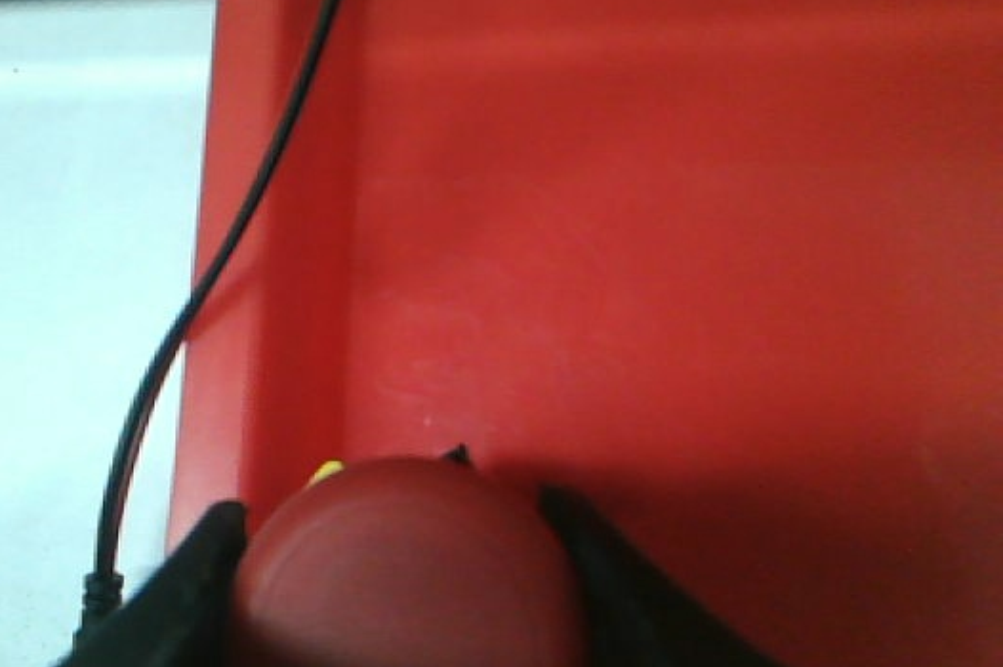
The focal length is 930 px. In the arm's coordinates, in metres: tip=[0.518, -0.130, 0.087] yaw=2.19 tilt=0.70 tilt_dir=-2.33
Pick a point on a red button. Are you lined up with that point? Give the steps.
Red button: at (409, 622)
Where the gripper would land, going straight down: (404, 568)
Gap right in the picture ≈ 0.004 m
Gap up in the picture ≈ -0.007 m
Picture right, in the arm's axes = (cos(yaw), sin(yaw)) = (cos(2.19), sin(2.19)) = (-0.580, 0.814)
Picture up, in the arm's axes = (-sin(yaw), cos(yaw)) = (-0.814, -0.580)
Move = gap right × picture right + gap up × picture up = 0.004 × (-0.580, 0.814) + (-0.007) × (-0.814, -0.580) = (0.003, 0.007) m
Target = tip + move = (0.518, -0.130) + (0.003, 0.007) = (0.521, -0.123) m
Length of the move = √(0.003² + 0.007²) = 0.008 m
Lined up (within 0.02 m)? 0.008 < 0.02, so yes
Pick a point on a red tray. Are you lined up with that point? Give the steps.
Red tray: at (696, 260)
Where the gripper would land, going straight down: (404, 568)
Gap right in the picture ≈ 0.051 m
Gap up in the picture ≈ 0.059 m
Picture right, in the arm's axes = (cos(yaw), sin(yaw)) = (cos(2.19), sin(2.19)) = (-0.580, 0.814)
Picture up, in the arm's axes = (-sin(yaw), cos(yaw)) = (-0.814, -0.580)
Move = gap right × picture right + gap up × picture up = 0.051 × (-0.580, 0.814) + 0.059 × (-0.814, -0.580) = (-0.078, 0.007) m
Target = tip + move = (0.518, -0.130) + (-0.078, 0.007) = (0.440, -0.123) m
Length of the move = √((-0.078)² + 0.007²) = 0.078 m
Lined up (within 0.02 m)? 0.078 ≥ 0.02, so no
